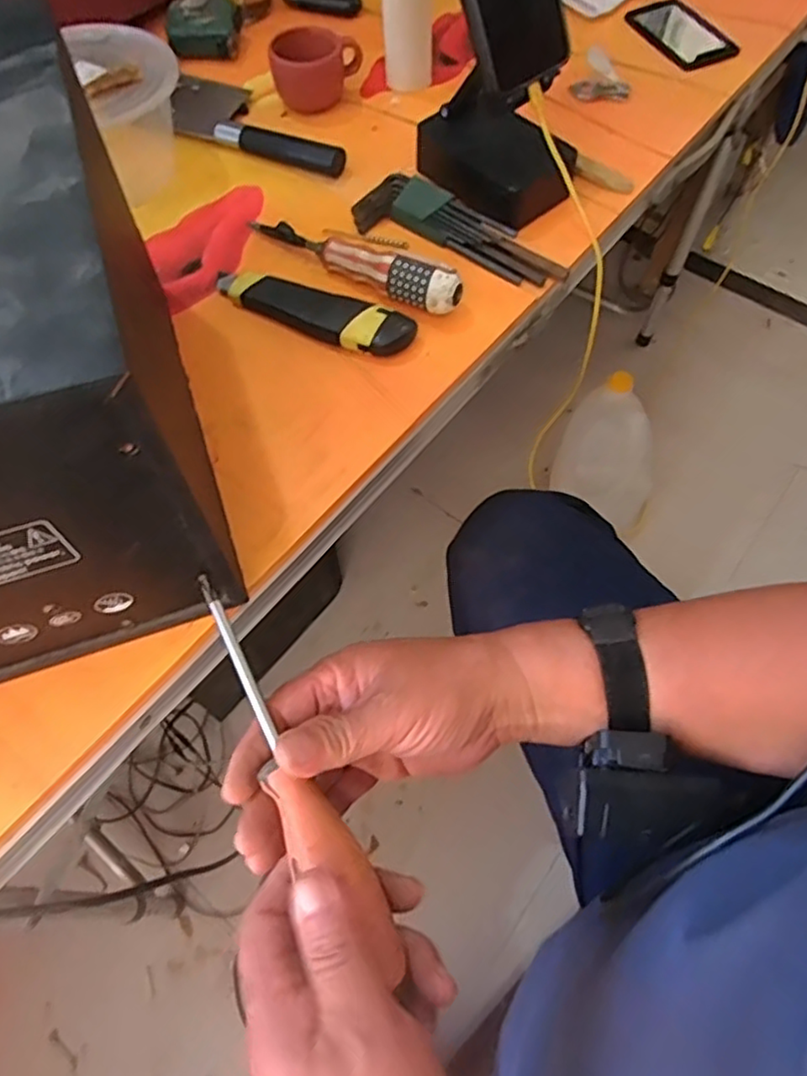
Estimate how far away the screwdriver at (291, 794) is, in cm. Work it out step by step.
Opposite edges: (202, 593), (398, 938)
Actual size parallel to the image plane ≈ 18.6 cm
Apparent size = √((398 - 202)² + (938 - 593)²) = 397 px
Focal length ≈ 650 px
Distance from the camera = focal length × actual size / apparent size = 650 × 18.6 / 397 = 30.5 cm
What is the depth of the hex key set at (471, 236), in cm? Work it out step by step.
Opposite edges: (352, 205), (567, 275)
Actual size parallel to the image plane ≈ 17.9 cm
Apparent size = √((567 - 352)² + (275 - 205)²) = 226 px
Distance from the camera = focal length × actual size / apparent size = 650 × 17.9 / 226 = 51.5 cm
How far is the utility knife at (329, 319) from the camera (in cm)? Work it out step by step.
Opposite edges: (216, 283), (412, 343)
Actual size parallel to the image plane ≈ 15.0 cm
Apparent size = √((412 - 216)² + (343 - 283)²) = 205 px
Distance from the camera = focal length × actual size / apparent size = 650 × 15.0 / 205 = 47.6 cm
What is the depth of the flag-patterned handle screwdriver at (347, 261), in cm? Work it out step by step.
Opposite edges: (252, 229), (461, 299)
Actual size parallel to the image plane ≈ 16.7 cm
Apparent size = √((461 - 252)² + (299 - 229)²) = 220 px
Distance from the camera = focal length × actual size / apparent size = 650 × 16.7 / 220 = 49.3 cm
